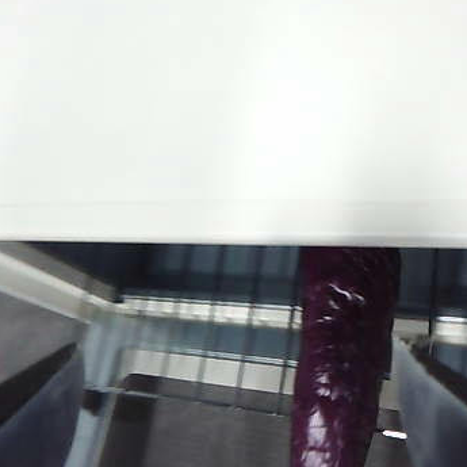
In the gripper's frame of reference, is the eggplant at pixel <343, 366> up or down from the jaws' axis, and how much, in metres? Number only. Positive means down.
0.067
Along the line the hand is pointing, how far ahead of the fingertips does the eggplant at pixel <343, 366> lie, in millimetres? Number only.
101
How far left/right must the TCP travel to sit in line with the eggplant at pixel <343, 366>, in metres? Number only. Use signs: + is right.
0.041
